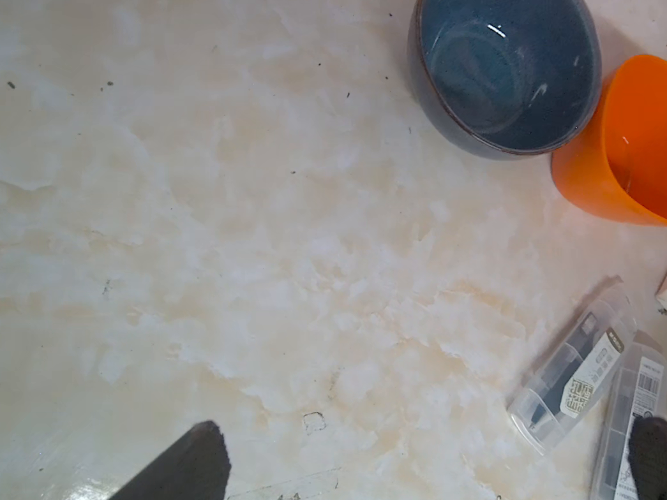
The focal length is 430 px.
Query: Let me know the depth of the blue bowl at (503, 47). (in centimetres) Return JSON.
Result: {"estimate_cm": 30.7}
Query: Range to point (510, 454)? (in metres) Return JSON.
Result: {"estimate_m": 0.301}
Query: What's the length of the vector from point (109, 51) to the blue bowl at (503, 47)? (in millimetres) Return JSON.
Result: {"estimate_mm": 267}
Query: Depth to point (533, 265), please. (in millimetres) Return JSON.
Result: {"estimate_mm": 313}
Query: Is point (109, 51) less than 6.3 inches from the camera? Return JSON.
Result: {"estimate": false}
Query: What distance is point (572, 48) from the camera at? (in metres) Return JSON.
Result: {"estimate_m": 0.270}
